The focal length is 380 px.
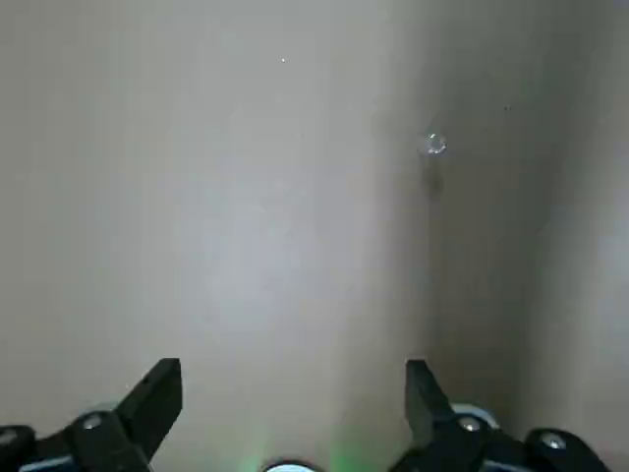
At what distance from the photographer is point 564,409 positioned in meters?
0.647

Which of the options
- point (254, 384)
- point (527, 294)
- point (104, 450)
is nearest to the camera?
point (104, 450)

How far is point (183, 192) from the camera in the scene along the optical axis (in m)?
0.599

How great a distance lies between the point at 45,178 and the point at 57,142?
63mm

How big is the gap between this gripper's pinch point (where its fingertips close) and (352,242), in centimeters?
45.5

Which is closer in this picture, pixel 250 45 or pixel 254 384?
pixel 250 45

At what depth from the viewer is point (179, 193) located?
0.599 metres

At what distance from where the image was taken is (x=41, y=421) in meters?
0.690

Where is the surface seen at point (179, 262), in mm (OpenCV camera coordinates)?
(-224, 34, 623)

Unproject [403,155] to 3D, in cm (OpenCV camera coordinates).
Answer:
(13.1, -12.9, 57.4)

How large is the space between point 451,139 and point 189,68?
1.321 ft

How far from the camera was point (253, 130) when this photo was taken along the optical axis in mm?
575

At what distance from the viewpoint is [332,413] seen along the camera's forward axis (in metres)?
0.665

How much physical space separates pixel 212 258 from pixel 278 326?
157 millimetres

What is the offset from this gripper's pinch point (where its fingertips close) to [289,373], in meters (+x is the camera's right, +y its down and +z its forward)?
(-0.038, 0.175, 0.497)

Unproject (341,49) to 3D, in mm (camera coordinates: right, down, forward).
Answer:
(36, -276, 546)

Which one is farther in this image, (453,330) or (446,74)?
(453,330)

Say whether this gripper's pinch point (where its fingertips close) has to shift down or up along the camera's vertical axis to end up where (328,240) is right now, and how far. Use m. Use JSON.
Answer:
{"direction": "up", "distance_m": 0.052}

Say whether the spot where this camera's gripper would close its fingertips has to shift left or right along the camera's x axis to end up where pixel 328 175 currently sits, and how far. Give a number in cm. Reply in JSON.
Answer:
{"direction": "right", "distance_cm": 2.7}

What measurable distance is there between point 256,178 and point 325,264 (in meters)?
0.173

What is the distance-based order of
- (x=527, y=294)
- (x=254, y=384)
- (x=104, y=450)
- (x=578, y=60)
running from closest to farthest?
(x=104, y=450), (x=578, y=60), (x=527, y=294), (x=254, y=384)

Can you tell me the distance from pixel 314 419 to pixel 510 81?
62.6 centimetres

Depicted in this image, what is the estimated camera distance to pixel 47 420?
69.0cm

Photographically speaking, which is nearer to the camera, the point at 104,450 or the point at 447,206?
the point at 104,450

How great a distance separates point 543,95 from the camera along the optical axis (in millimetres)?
547

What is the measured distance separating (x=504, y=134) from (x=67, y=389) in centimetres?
84.9

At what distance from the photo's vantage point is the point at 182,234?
61.3cm
